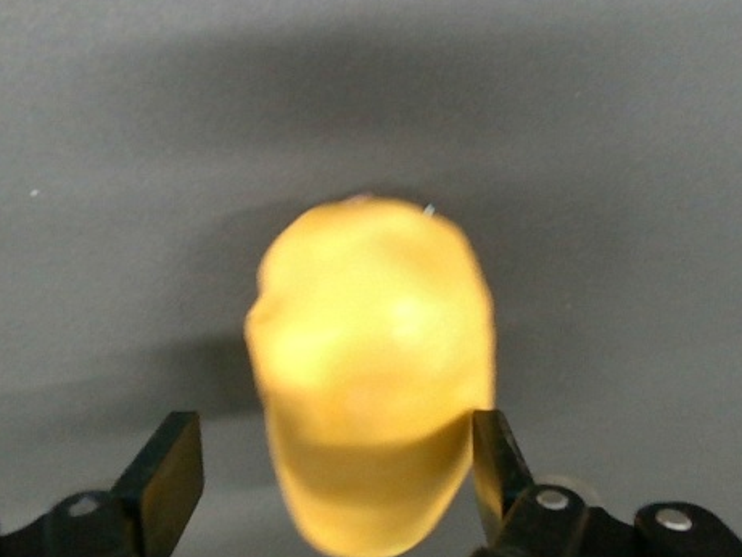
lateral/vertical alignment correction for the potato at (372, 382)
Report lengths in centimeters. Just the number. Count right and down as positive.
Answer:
(+0.9, -3.1)
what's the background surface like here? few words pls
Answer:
Plain grey, matte surface
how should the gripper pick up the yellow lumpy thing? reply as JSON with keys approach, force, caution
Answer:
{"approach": "centre the jaws on both sides of it, then close across its narrower width", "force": "gentle at first, increase only if it slips", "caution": "one jaw looks very close to its right side already, so re-centre before closing"}
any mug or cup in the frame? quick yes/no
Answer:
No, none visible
